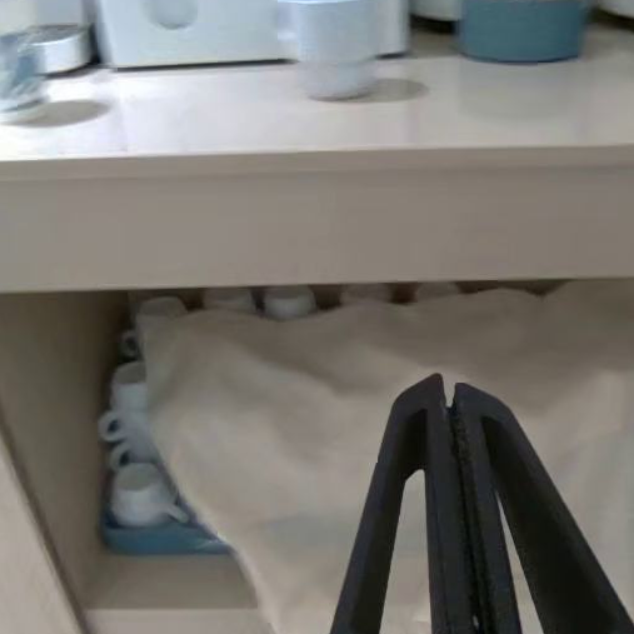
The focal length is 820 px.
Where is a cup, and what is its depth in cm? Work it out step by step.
Pixel: (330, 24)
Edges: (283, 42), (379, 42)
Apparent span = 379 - 283 = 96 px
Physical span ≈ 7.7 cm
Distance from the camera = focal length · physical span / apparent span = 820 · 7.7 / 96 = 65.8 cm
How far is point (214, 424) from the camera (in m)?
0.879
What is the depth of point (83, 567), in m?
0.894
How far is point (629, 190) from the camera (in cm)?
58.7
